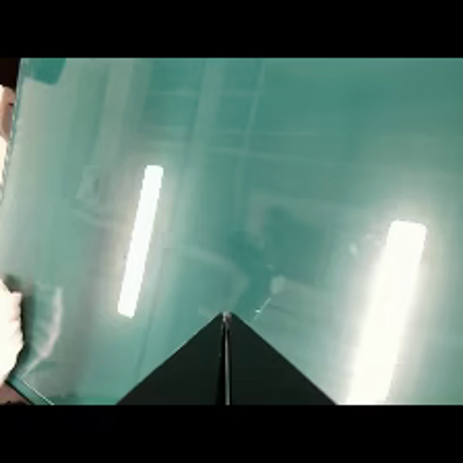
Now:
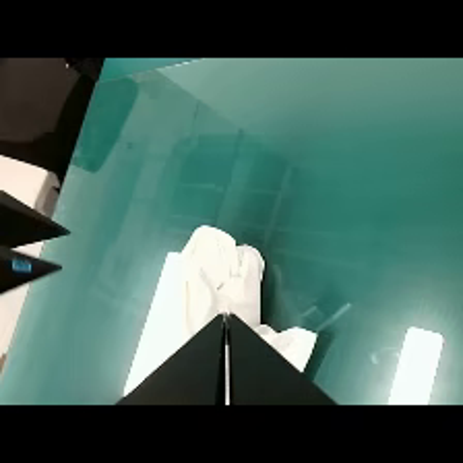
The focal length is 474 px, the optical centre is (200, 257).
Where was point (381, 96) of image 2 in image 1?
out of view
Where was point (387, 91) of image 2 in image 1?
out of view
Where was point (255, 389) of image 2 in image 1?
on the gripper
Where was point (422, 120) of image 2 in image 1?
out of view
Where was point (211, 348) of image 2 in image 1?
on the gripper
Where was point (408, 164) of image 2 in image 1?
out of view
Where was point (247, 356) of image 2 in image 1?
on the gripper
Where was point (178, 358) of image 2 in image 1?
on the gripper
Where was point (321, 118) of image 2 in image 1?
out of view
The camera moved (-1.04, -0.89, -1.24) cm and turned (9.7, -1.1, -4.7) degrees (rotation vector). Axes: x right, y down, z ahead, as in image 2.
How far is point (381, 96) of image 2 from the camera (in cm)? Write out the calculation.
In image 1: out of view, so can't triangulate
Depth by eye: about 47.2 cm
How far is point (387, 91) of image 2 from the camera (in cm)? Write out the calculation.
In image 1: out of view, so can't triangulate
Depth by eye: about 46.8 cm
